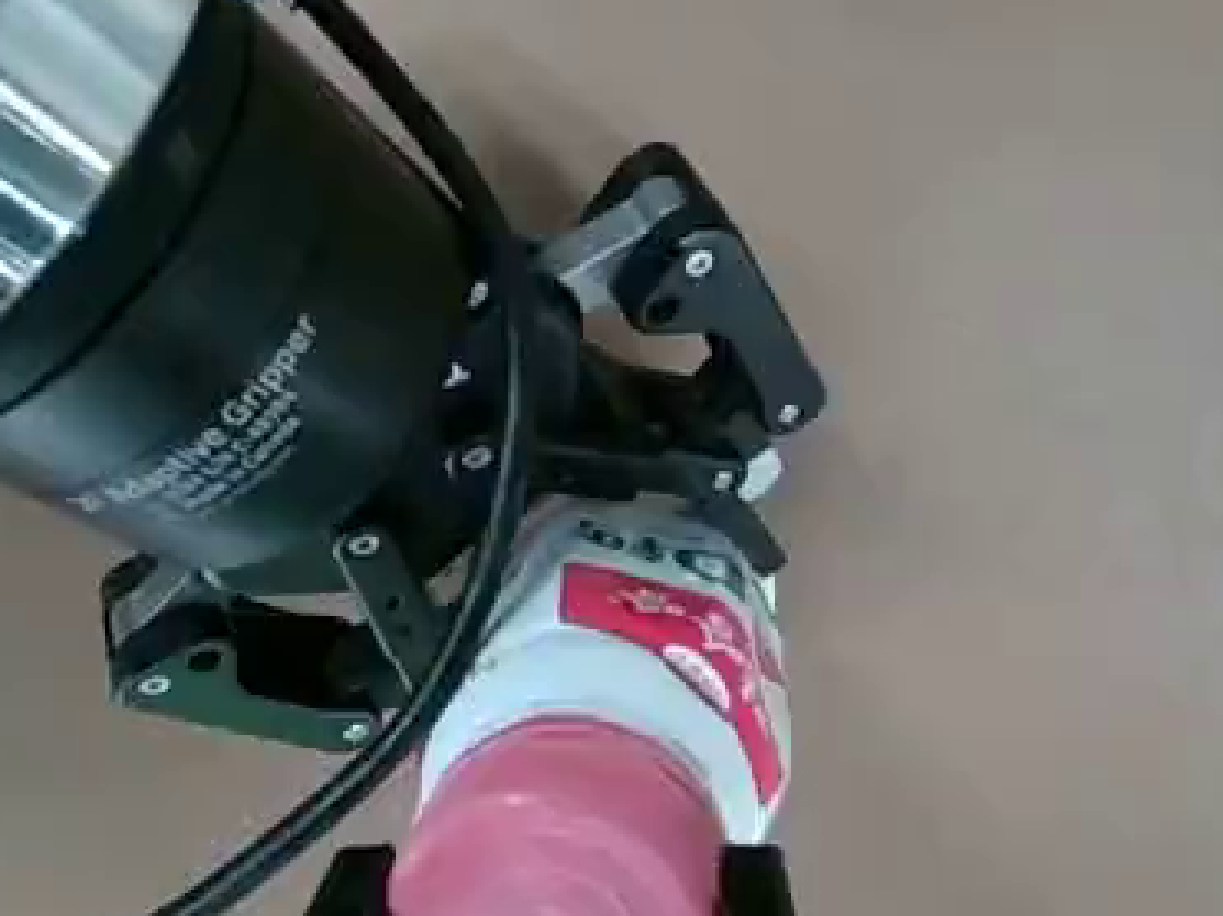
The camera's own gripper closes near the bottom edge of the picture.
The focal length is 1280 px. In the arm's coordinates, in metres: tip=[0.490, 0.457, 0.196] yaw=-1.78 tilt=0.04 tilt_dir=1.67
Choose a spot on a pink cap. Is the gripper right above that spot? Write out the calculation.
Pink cap: pixel (552, 904)
Where the gripper would land: (567, 897)
Offset right in the image ≈ 0.000 m
Offset up in the image ≈ 0.006 m
Image right, in the arm's axes = (cos(yaw), sin(yaw)) = (cos(-1.78), sin(-1.78)) = (-0.208, -0.978)
Image up, in the arm's axes = (-sin(yaw), cos(yaw)) = (0.978, -0.208)
Move = offset right × image right + offset up × image up = 0.000 × (-0.208, -0.978) + 0.006 × (0.978, -0.208) = (0.006, -0.001) m
New position = tip + move = (0.490, 0.457) + (0.006, -0.001) = (0.496, 0.456) m
Distance to move = √(0.006² + (-0.001)²) = 0.006 m
Lined up (within 0.02 m)? 0.006 < 0.02, so yes
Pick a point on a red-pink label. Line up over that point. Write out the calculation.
Red-pink label: pixel (670, 630)
Where the gripper would land: (567, 897)
Offset right in the image ≈ 0.011 m
Offset up in the image ≈ 0.023 m
Image right, in the arm's axes = (cos(yaw), sin(yaw)) = (cos(-1.78), sin(-1.78)) = (-0.208, -0.978)
Image up, in the arm's axes = (-sin(yaw), cos(yaw)) = (0.978, -0.208)
Move = offset right × image right + offset up × image up = 0.011 × (-0.208, -0.978) + 0.023 × (0.978, -0.208) = (0.020, -0.016) m
New position = tip + move = (0.490, 0.457) + (0.020, -0.016) = (0.510, 0.441) m
Distance to move = √(0.020² + (-0.016)²) = 0.026 m
Lined up before moving (within 0.02 m)? 0.026 ≥ 0.02, so no
